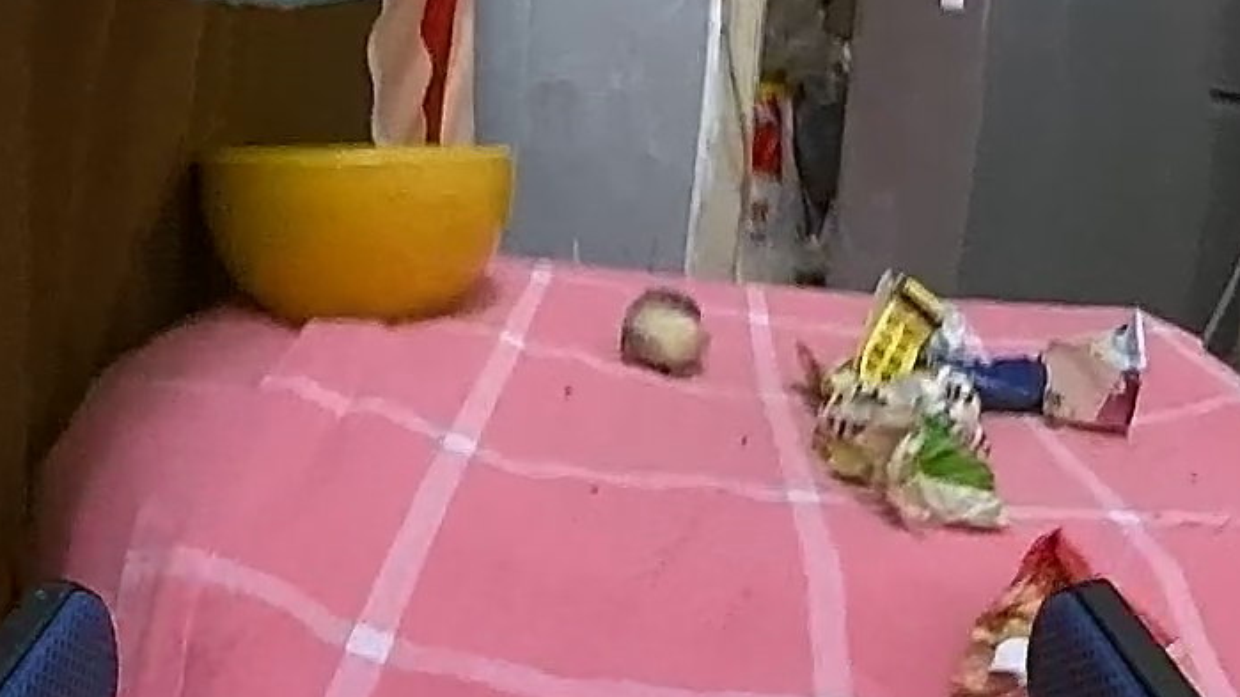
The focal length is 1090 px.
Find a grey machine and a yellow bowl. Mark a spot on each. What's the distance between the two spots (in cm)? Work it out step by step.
Grey machine: pixel (1063, 46), depth ≈ 125.1 cm
Yellow bowl: pixel (313, 231), depth ≈ 40.8 cm
Gap across the image ≈ 77.8 cm
Depth gap = 125.1 - 40.8 = 84.3 cm
Total distance = sqrt(gap across the image^2 + depth gap^2) = sqrt(77.8^2 + 84.3^2) = 114.7 cm
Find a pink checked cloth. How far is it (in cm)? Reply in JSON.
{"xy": [481, 568], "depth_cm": 26.7}
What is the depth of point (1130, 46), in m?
1.254
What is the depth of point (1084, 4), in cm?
123.7
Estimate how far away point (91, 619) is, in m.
0.106
